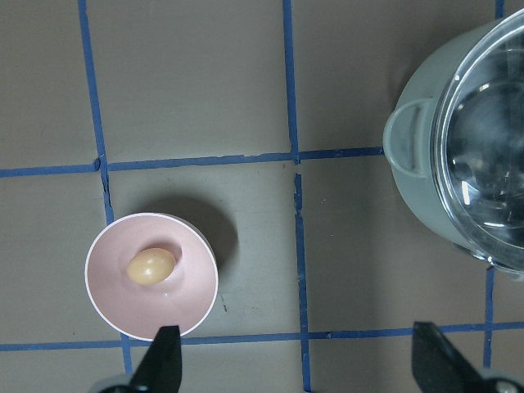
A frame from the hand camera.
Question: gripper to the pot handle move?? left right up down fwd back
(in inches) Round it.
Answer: Travel 5 inches to the right, 3 inches up and 9 inches forward.

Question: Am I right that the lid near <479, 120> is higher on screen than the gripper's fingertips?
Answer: Yes.

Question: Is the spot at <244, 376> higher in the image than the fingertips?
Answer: No.

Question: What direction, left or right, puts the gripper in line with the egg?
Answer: Looks like left.

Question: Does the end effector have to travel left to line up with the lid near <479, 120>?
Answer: no

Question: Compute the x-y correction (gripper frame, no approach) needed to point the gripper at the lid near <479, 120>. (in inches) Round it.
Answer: The alignment correction needed for the lid near <479, 120> in the gripper's own frame is 9 inches to the right and 4 inches up.

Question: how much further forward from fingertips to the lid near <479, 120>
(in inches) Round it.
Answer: Roughly 11 inches ahead of the tips.

